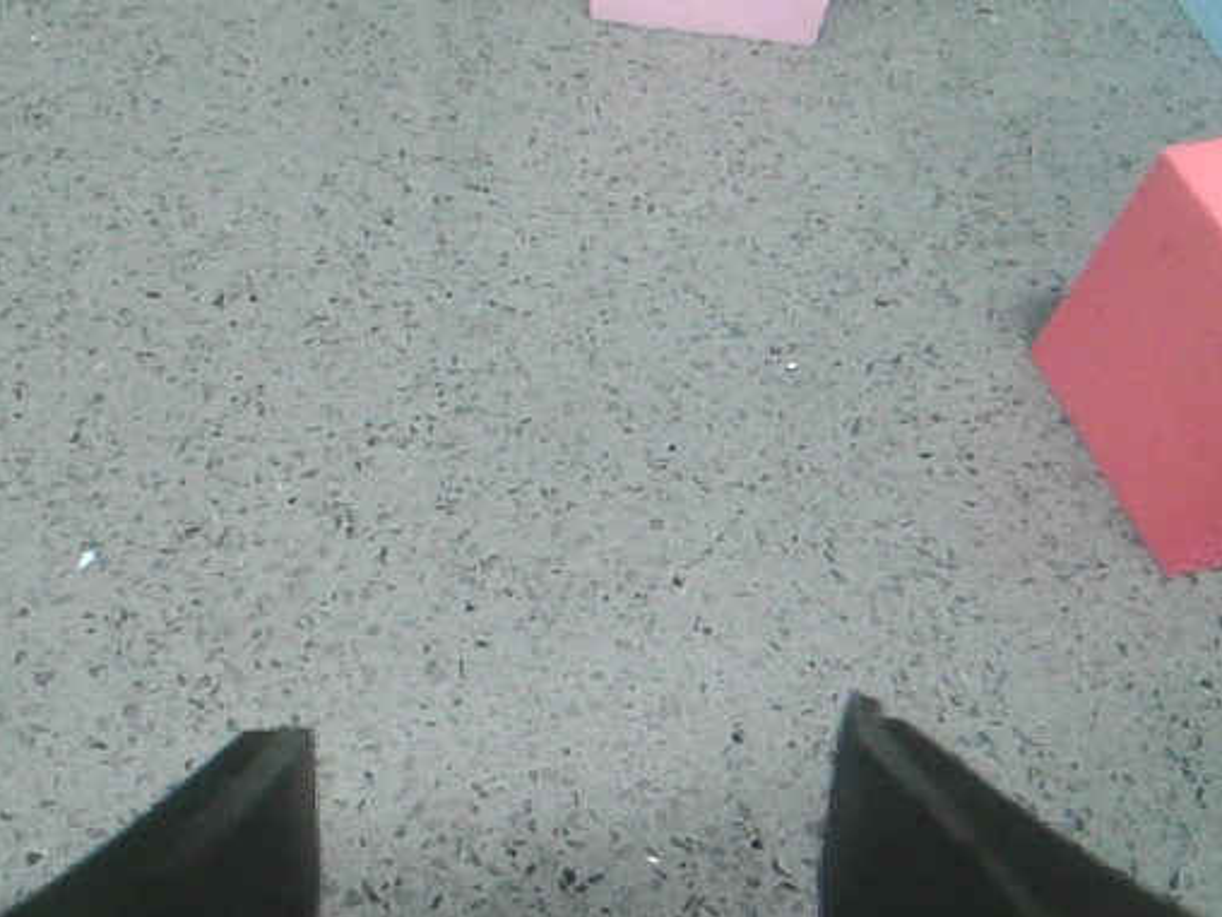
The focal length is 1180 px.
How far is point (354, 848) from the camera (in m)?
0.196
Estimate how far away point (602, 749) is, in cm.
21.0
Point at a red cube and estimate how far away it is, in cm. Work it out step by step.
Pixel: (1208, 350)
Endpoints: (1185, 143), (1185, 571)
Size in pixels = 571 - 143 = 428 px
True size ≈ 8.3 cm
Distance = focal length * true size / size in pixels = 1180 * 8.3 / 428 = 22.9 cm
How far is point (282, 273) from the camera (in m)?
0.262
